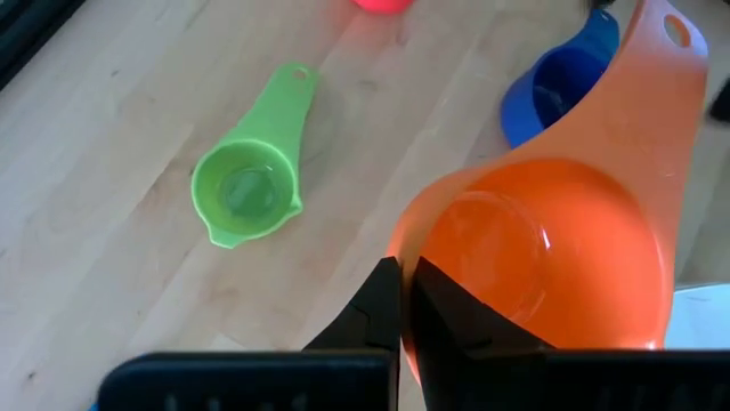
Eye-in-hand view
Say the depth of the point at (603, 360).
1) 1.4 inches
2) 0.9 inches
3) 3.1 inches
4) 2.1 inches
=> 1
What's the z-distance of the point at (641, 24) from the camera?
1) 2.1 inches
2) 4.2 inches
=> 2
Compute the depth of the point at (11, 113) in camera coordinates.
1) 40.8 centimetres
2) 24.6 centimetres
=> 2
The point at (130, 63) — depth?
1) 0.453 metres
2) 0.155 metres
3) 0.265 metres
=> 3
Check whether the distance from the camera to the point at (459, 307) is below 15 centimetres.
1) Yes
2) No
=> 1
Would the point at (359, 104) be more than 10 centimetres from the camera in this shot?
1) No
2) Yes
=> 2
